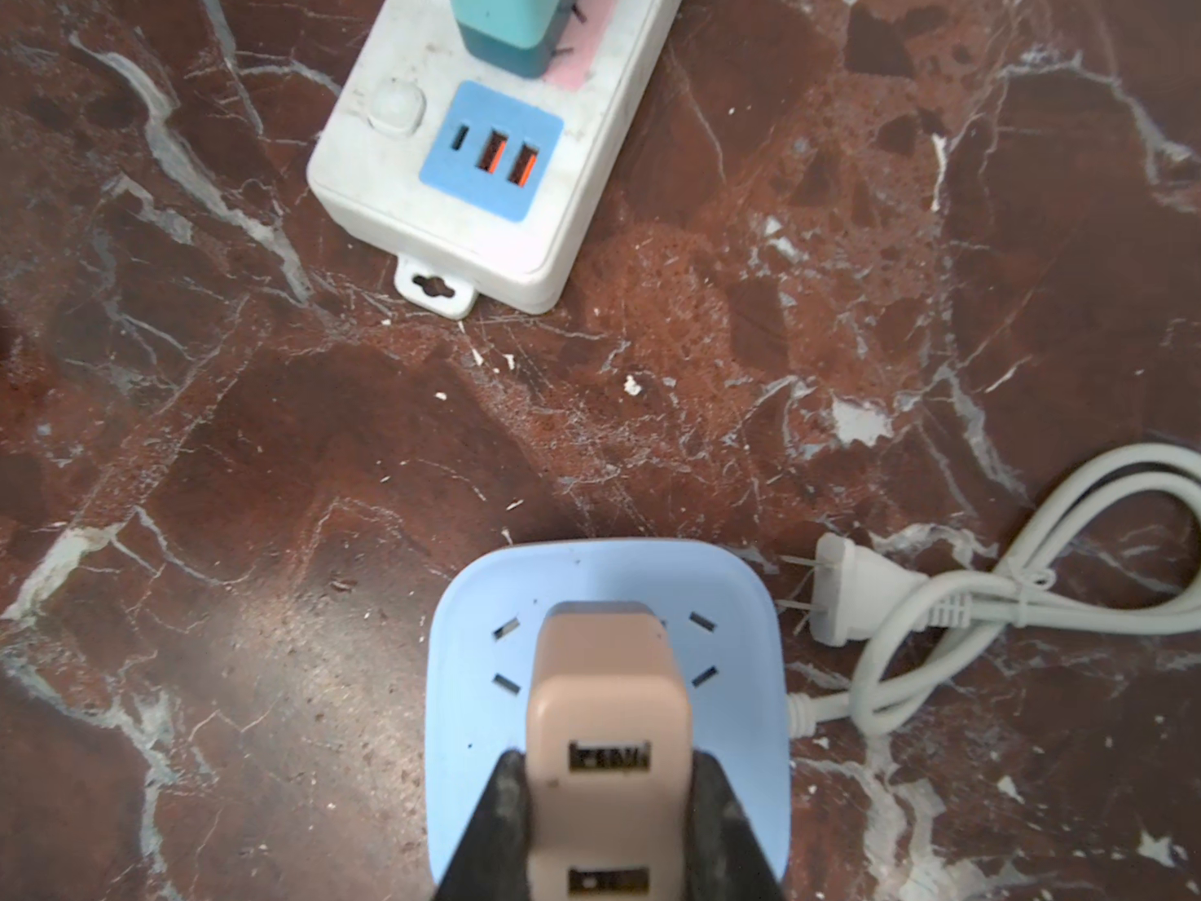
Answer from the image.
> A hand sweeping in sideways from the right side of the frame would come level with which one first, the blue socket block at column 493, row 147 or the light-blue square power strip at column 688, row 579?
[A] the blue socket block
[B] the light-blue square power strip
B
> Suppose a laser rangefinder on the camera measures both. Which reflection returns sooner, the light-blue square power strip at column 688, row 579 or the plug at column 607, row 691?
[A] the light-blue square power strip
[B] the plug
B
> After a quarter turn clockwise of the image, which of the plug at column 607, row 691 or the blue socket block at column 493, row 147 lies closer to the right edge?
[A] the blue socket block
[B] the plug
A
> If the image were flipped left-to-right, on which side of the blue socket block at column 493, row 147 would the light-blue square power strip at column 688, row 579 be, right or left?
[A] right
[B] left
B
